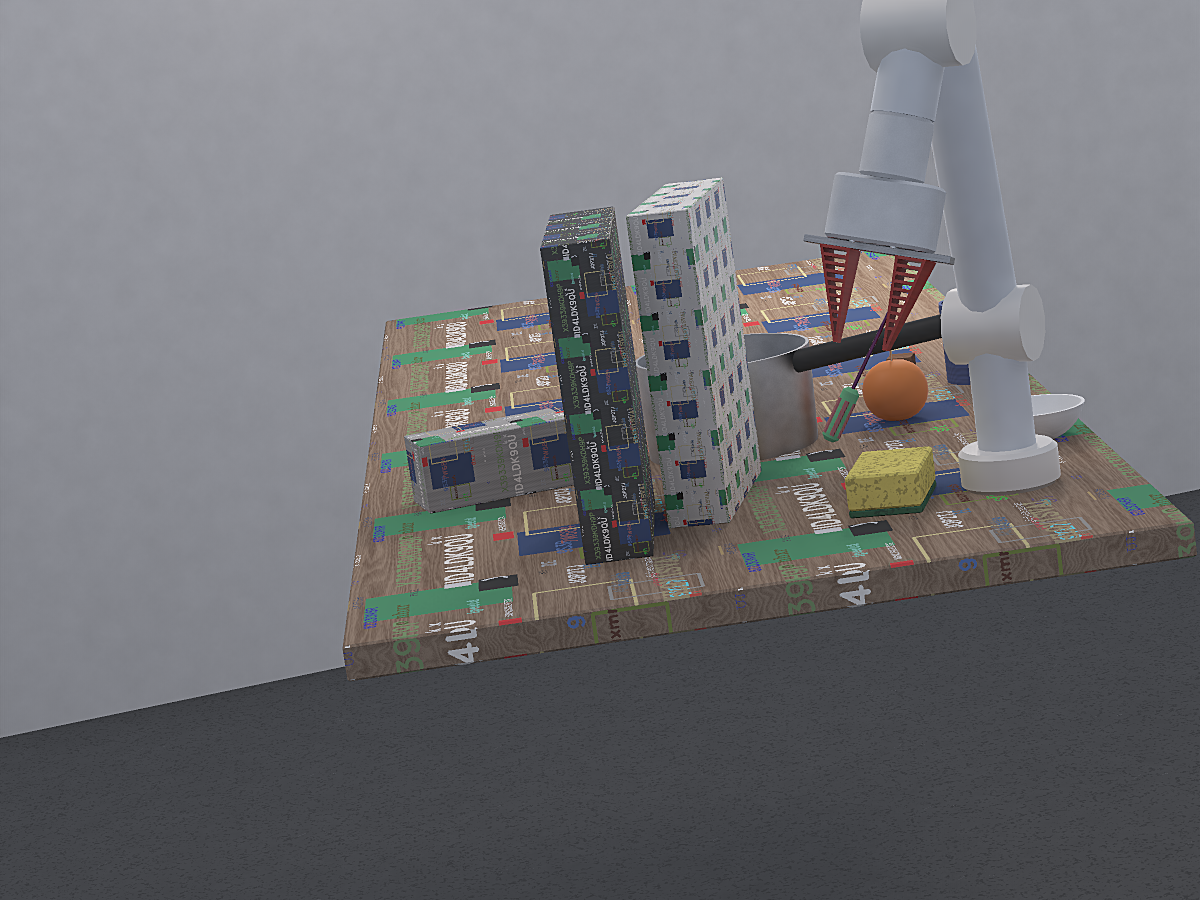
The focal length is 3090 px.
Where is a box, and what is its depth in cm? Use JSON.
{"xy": [489, 460], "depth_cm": 290.3}
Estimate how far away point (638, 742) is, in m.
5.214
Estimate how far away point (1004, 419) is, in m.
2.646
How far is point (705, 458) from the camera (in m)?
2.678
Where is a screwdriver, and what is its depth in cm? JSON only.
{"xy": [847, 400], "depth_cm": 239.3}
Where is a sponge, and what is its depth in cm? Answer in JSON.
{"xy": [890, 482], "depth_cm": 262.4}
